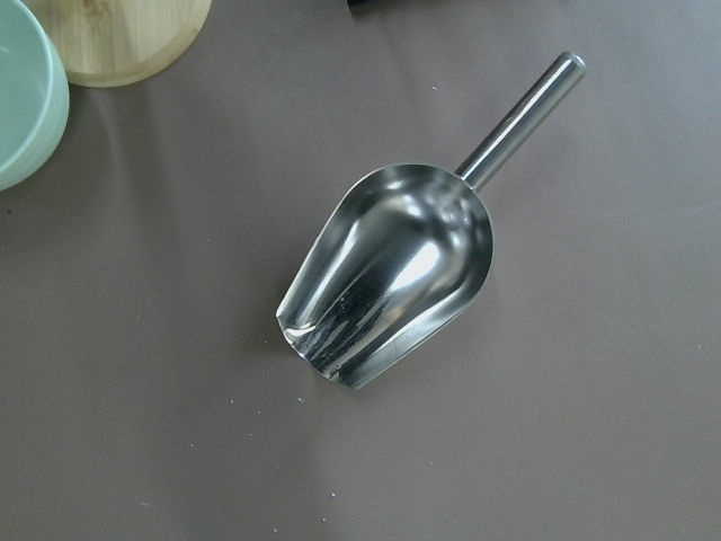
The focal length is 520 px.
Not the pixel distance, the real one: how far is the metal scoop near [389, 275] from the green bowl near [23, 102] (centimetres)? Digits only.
27.5
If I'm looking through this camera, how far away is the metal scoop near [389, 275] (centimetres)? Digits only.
31.4
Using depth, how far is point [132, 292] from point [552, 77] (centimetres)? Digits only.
29.0
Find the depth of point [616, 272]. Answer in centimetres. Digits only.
33.5
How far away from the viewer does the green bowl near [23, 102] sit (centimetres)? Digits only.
35.1
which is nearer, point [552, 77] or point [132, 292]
point [552, 77]
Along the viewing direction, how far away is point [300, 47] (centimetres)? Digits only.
35.6
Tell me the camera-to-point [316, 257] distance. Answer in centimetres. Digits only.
31.2
